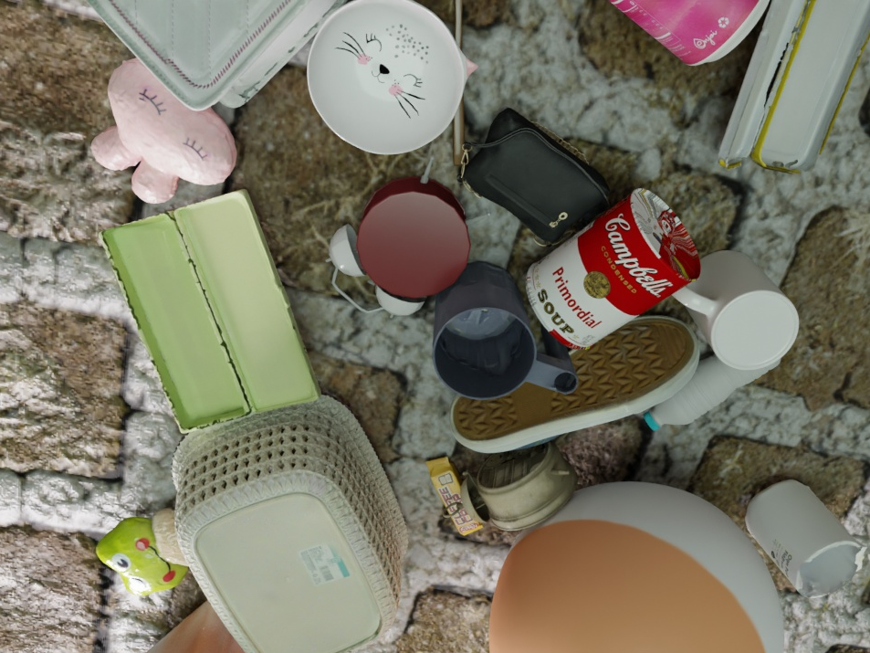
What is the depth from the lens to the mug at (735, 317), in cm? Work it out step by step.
Edge pixels: (700, 259), (787, 352)
Actual size across the line of sight ≈ 11.0 cm
Size in pixels = √((787 - 700)² + (352 - 259)²) = 127 px
Focal length ≈ 840 px
Distance from the camera = focal length · actual size / size in pixels = 840 · 11.0 / 127 = 72.8 cm
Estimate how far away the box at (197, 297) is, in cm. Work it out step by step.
Edge pixels: (172, 210), (248, 414)
Actual size across the line of sight ≈ 18.2 cm
Size in pixels = √((248 - 172)² + (414 - 210)²) = 218 px
Distance from the camera = focal length · actual size / size in pixels = 840 · 18.2 / 218 = 70.1 cm
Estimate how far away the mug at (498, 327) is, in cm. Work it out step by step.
Edge pixels: (432, 355), (570, 356)
Actual size across the line of sight ≈ 11.7 cm
Size in pixels = √((570 - 432)² + (356 - 355)²) = 138 px
Distance from the camera = focal length · actual size / size in pixels = 840 · 11.7 / 138 = 71.2 cm
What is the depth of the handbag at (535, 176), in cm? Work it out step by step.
Edge pixels: (466, 144), (583, 226)
Actual size across the line of sight ≈ 11.6 cm
Size in pixels = √((583 - 466)² + (226 - 144)²) = 143 px
Distance from the camera = focal length · actual size / size in pixels = 840 · 11.6 / 143 = 68.1 cm
